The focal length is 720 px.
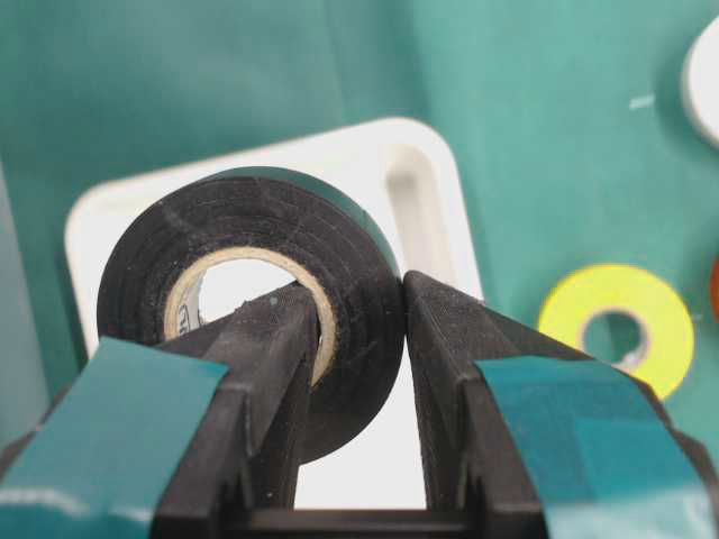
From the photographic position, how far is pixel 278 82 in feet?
1.361

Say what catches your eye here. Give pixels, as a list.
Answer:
- tape [253, 288]

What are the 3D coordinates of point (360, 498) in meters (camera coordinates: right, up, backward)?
(0.007, -0.136, -0.415)

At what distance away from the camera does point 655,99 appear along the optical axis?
1.201 ft

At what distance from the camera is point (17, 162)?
449 mm

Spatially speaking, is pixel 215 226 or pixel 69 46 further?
pixel 69 46

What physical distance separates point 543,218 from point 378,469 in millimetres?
170

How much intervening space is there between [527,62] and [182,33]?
20.3 centimetres

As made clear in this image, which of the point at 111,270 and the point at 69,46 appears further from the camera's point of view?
the point at 69,46

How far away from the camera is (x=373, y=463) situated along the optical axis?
0.411 meters

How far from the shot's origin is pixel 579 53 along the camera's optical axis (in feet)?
1.222

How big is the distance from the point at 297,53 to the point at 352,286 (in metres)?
0.290

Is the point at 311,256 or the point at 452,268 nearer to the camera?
the point at 311,256

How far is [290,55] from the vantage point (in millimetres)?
412

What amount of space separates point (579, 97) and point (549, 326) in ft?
0.396

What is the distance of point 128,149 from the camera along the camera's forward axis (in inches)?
17.07

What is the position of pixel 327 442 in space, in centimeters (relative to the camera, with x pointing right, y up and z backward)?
(-0.5, -4.0, -16.0)

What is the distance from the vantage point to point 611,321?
0.373m
